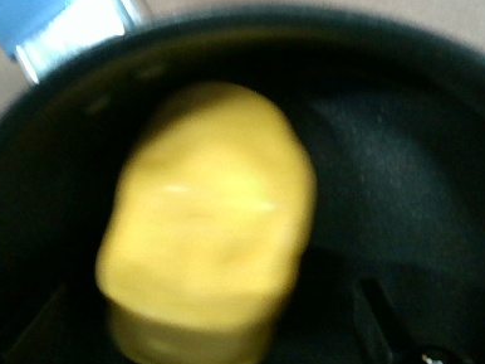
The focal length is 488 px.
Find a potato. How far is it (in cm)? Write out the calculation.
Position in the image: (211, 244)
Opposite edges: (113, 204), (300, 257)
Size in pixels = sqrt((300 - 113)**2 + (257 - 204)**2) = 194 px
Actual size ~ 4.8 cm
Distance from the camera = focal length * actual size / size in pixels = 488 * 4.8 / 194 = 12.1 cm
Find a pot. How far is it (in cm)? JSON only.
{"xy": [442, 188], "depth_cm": 15.5}
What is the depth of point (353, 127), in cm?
16.1
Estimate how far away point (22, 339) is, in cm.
11.7
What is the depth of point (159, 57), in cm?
10.1
